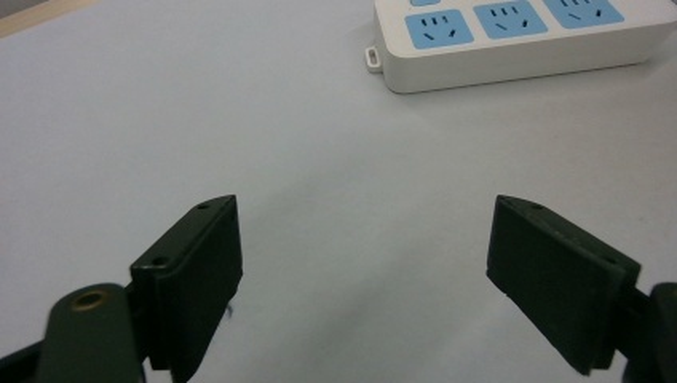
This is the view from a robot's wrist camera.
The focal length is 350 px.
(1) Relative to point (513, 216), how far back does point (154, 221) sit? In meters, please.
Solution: 0.096
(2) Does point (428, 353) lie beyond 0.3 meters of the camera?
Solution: no
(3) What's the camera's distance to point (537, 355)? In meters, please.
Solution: 0.133
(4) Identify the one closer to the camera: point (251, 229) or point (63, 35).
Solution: point (251, 229)
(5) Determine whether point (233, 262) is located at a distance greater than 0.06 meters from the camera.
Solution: yes
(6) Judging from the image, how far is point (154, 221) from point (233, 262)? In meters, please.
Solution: 0.114
